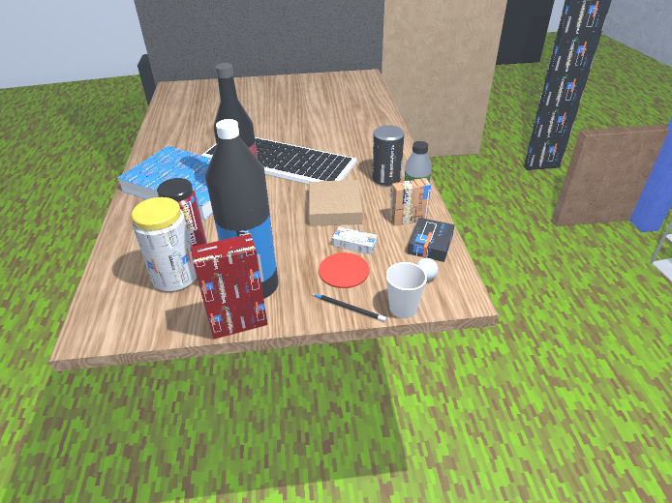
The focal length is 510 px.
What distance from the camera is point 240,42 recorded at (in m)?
1.568

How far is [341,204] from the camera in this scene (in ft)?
3.390

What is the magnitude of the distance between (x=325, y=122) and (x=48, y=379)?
1.235 metres

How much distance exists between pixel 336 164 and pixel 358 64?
63.5 centimetres

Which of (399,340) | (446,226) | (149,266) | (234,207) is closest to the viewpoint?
(234,207)

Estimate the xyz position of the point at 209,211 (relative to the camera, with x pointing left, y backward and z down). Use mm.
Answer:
(265, -1063, -84)

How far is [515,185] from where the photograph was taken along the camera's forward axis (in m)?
2.498

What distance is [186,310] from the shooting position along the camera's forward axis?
2.827ft

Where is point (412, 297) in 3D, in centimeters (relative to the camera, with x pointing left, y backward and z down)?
(-12.0, -79.6, 7.2)

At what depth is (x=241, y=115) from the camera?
0.946 m

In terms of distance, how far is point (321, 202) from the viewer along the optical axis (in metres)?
1.040

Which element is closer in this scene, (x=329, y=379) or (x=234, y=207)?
(x=234, y=207)

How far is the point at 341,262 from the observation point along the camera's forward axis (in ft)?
3.083

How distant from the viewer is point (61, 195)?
98.27 inches

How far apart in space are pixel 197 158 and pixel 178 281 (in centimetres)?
40.6

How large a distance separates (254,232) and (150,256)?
0.632ft

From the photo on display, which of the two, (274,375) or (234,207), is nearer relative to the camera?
(234,207)
